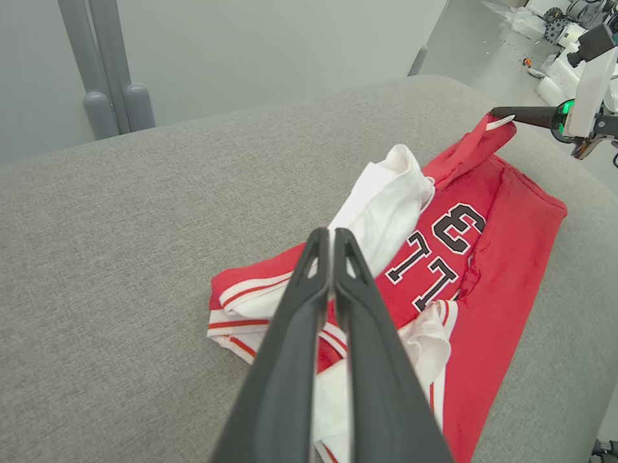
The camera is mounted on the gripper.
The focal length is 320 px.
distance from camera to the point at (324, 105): 43.7 cm
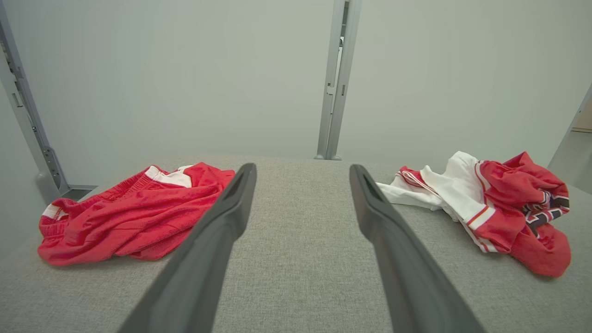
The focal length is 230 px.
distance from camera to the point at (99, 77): 71.1 cm
